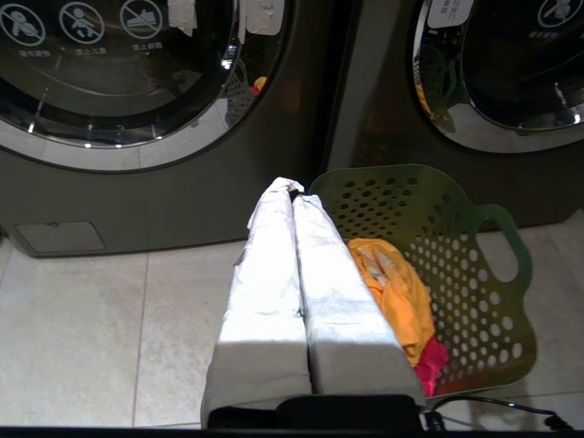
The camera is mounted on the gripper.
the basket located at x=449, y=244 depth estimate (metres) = 0.726
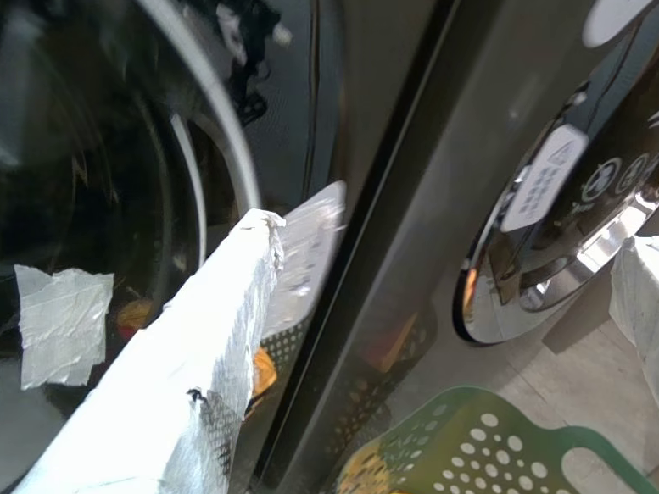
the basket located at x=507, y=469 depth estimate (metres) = 0.613
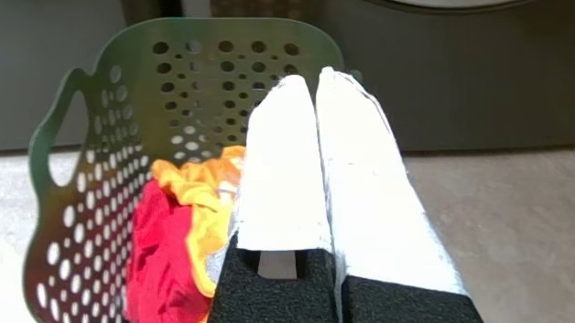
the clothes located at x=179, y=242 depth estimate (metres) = 0.650
